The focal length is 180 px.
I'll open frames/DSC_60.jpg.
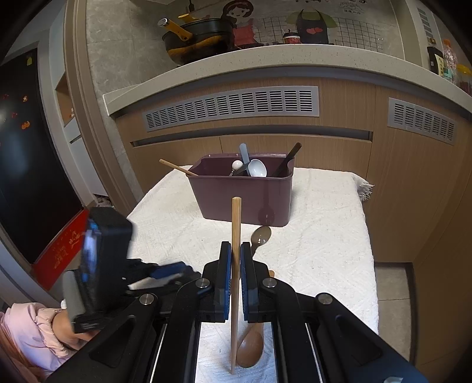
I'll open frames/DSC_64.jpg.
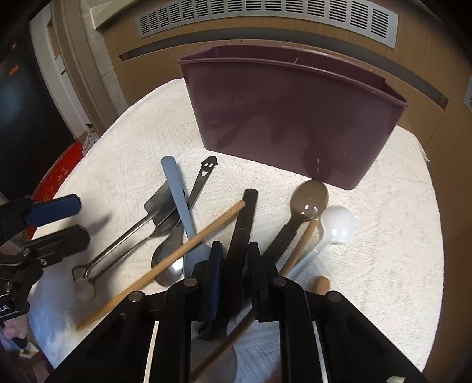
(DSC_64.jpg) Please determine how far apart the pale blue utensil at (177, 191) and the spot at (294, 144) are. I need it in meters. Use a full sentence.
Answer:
The segment joining the pale blue utensil at (177, 191) and the spot at (294, 144) has a length of 0.108 metres.
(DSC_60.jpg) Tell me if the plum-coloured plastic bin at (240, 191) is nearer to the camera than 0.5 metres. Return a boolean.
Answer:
True
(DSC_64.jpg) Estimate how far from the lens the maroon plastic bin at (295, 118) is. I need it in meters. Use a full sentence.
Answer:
The camera is separated from the maroon plastic bin at (295, 118) by 0.121 metres.
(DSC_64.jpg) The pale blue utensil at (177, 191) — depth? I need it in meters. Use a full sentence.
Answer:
Measured from the camera, the pale blue utensil at (177, 191) is 0.152 metres away.
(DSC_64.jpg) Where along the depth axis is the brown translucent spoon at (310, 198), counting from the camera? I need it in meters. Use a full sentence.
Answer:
The brown translucent spoon at (310, 198) sits 0.152 metres from the camera.
